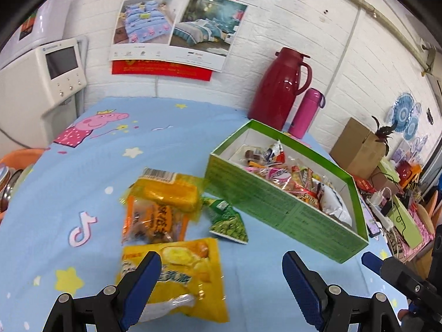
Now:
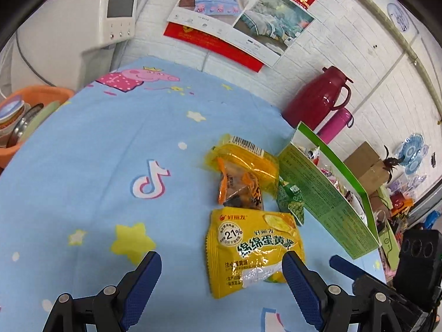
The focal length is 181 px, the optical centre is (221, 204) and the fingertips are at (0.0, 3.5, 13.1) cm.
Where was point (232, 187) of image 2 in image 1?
[136, 224]
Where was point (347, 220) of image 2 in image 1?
[312, 223]
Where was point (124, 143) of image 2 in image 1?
[66, 200]
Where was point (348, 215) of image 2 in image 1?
[312, 217]
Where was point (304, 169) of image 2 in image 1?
[237, 179]
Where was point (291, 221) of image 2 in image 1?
[201, 249]
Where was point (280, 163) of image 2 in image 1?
[209, 179]
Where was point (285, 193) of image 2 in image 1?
[214, 212]
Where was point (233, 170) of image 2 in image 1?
[140, 205]
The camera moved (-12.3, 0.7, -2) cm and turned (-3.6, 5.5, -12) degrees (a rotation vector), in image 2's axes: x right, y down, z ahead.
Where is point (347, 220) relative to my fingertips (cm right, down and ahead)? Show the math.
In image 1: (312, 223)
Lens distortion: too large to triangulate
Depth by eye: about 25.9 cm
Right of the camera: about 21.9 cm
Down from the camera: about 2.6 cm
From the fingertips = (right, down, depth) - fingertips = (21.9, 2.6, 25.9) - (0.0, 3.5, 13.1) = (21.9, -0.9, 12.8) cm
Between the fingers? no
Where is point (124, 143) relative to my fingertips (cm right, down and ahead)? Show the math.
In image 1: (66, 200)
Lens distortion: too large to triangulate
Depth by eye: about 19.0 cm
Right of the camera: about -12.1 cm
Down from the camera: about -7.6 cm
From the fingertips = (right, down, depth) - fingertips = (-12.1, -7.6, 19.0) - (0.0, 3.5, 13.1) = (-12.1, -11.1, 5.9) cm
Between the fingers? no
